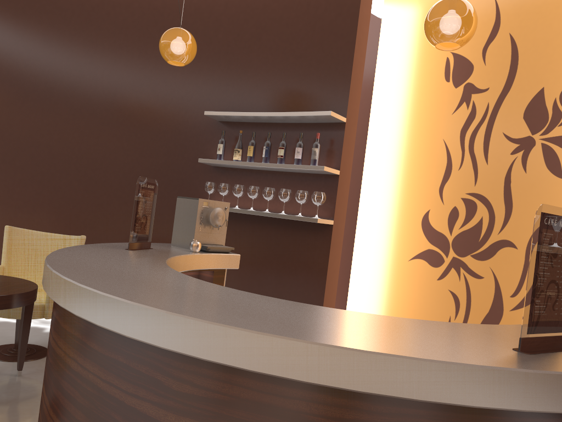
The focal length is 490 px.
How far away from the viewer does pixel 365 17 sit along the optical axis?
4.19m

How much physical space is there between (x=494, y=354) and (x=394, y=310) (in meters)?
3.29

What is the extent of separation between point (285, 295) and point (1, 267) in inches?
96.2

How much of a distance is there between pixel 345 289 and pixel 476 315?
1849mm

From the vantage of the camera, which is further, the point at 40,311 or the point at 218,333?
the point at 40,311

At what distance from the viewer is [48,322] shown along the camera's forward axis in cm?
504

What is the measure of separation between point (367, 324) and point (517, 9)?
3.56 m

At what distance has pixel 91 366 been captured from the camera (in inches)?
60.2

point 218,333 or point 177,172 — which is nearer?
point 218,333

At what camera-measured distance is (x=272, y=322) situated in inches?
52.1

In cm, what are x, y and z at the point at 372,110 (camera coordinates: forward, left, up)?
(488, -92, 101)

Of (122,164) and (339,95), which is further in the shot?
(122,164)

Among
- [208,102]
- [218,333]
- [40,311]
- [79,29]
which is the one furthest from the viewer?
[79,29]

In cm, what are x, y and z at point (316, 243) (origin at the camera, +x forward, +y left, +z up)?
(417, -30, -27)

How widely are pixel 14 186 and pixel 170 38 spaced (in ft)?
8.99

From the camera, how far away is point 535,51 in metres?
3.79

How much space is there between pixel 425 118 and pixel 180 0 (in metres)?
2.75

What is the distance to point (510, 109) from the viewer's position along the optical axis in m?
3.89

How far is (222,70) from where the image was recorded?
4791 millimetres

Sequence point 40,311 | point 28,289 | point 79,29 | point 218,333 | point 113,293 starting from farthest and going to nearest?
1. point 79,29
2. point 40,311
3. point 28,289
4. point 113,293
5. point 218,333

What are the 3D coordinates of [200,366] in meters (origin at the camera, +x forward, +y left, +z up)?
(1.30, 0.22, -0.42)

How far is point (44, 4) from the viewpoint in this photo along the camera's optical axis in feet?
17.3

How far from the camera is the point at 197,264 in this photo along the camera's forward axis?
2.98 meters
